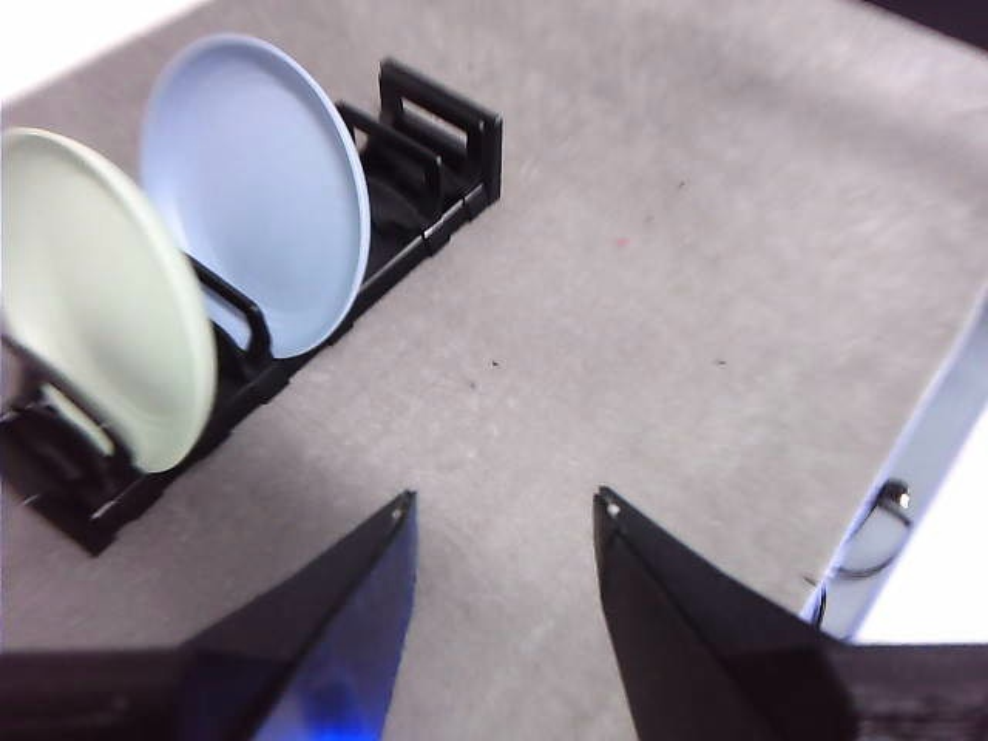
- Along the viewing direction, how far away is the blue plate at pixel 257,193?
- Approximately 47.1 cm.
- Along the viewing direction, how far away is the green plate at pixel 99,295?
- Approximately 42.4 cm.
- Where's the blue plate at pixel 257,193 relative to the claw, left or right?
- Confirmed: left.
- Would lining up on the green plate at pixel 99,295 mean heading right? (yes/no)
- No
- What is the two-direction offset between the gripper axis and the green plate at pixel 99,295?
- Move the gripper 24.4 cm to the left and 3.4 cm down.
